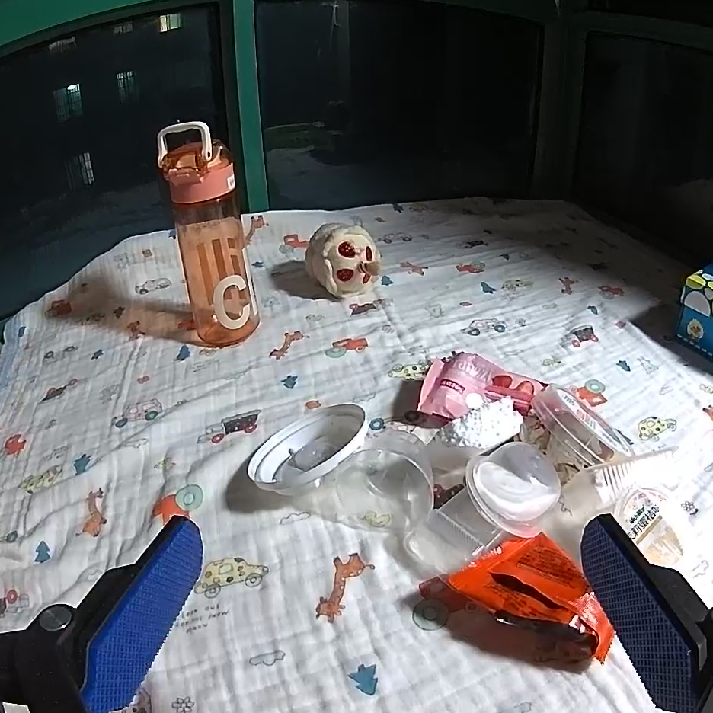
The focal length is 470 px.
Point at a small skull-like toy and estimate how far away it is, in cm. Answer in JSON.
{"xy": [343, 259], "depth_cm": 51.9}
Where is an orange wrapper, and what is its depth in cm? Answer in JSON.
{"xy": [522, 594], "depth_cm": 23.5}
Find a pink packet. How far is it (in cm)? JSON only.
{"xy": [465, 381], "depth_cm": 39.1}
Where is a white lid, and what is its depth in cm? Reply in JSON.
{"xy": [309, 449], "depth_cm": 35.7}
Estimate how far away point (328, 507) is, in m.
0.321
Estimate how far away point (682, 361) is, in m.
0.452
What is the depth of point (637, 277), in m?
0.616
